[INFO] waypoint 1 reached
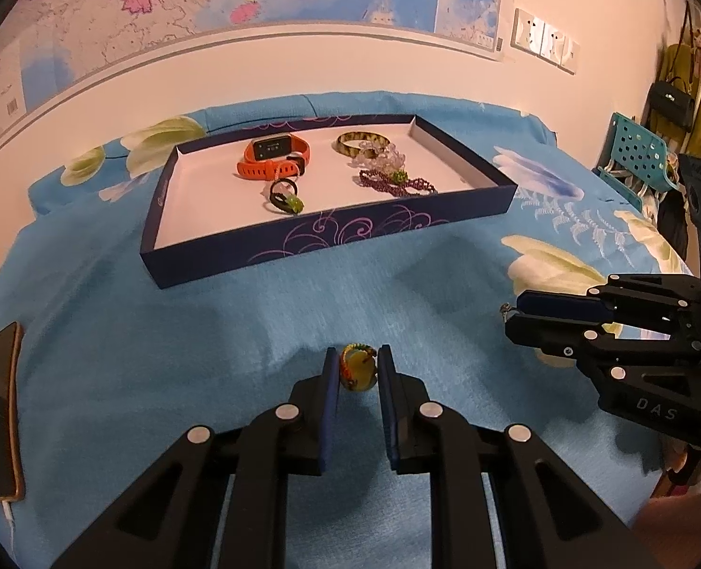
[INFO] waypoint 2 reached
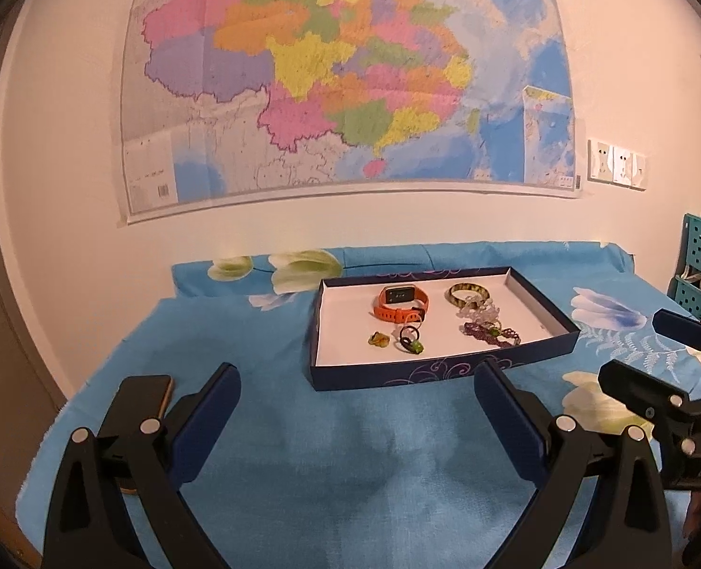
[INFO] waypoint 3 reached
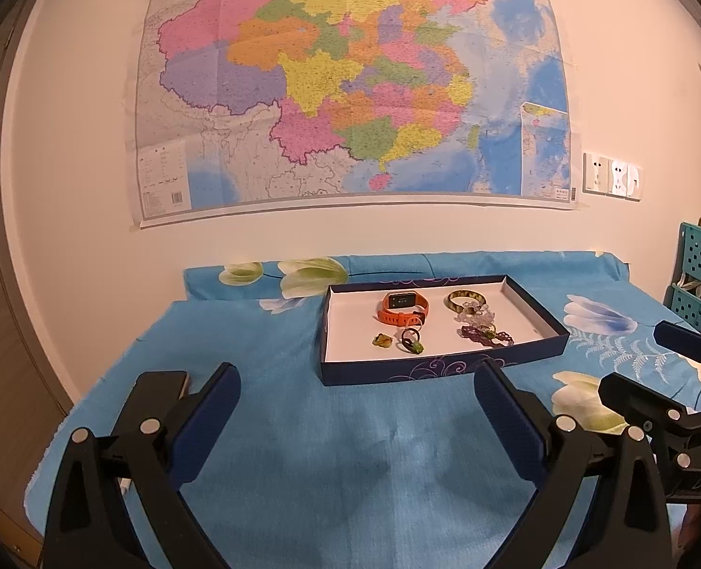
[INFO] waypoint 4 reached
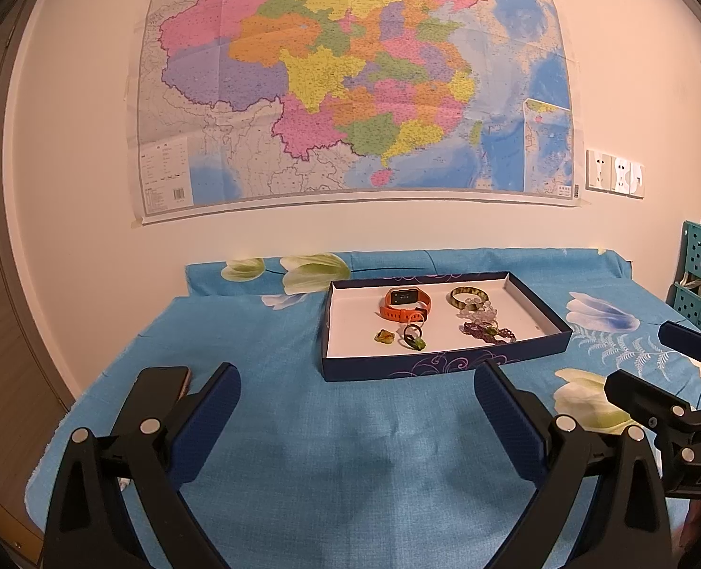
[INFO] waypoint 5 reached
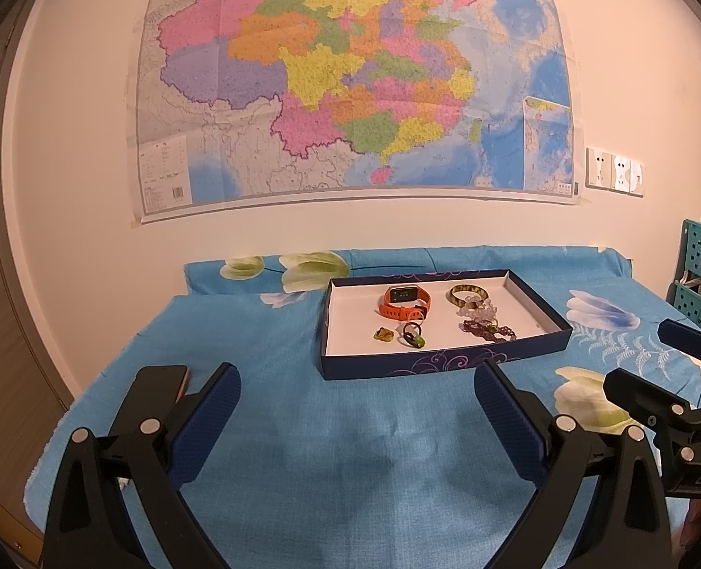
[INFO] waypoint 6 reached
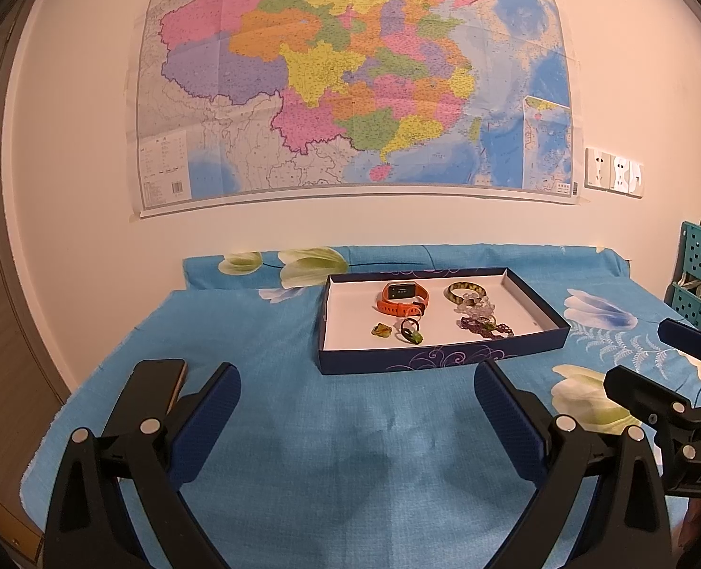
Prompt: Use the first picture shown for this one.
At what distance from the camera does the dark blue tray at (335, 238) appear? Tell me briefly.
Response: Depth: 19.0 centimeters.

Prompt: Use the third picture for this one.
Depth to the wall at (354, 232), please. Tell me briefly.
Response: Roughly 50.7 centimeters from the viewpoint.

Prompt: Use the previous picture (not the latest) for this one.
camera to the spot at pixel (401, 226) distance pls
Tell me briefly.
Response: It's 50.1 centimeters away.

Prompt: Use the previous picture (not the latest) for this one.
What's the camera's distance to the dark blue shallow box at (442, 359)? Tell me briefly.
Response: 27.6 centimeters, roughly.

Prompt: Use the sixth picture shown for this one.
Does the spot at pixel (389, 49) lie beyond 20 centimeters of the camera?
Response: Yep.

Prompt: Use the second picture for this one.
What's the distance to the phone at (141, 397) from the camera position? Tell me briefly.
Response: Roughly 23.1 centimeters from the viewpoint.

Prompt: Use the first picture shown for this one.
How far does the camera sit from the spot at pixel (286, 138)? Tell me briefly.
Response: Looks like 26.7 centimeters.

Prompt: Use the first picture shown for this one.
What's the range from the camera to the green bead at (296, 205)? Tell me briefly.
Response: It's roughly 20.9 centimeters from the lens.

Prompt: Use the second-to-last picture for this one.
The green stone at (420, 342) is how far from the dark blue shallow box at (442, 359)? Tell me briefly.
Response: 4.9 centimeters

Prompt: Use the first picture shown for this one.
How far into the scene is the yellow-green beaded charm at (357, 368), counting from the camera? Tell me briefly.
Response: Its depth is about 12.3 centimeters.

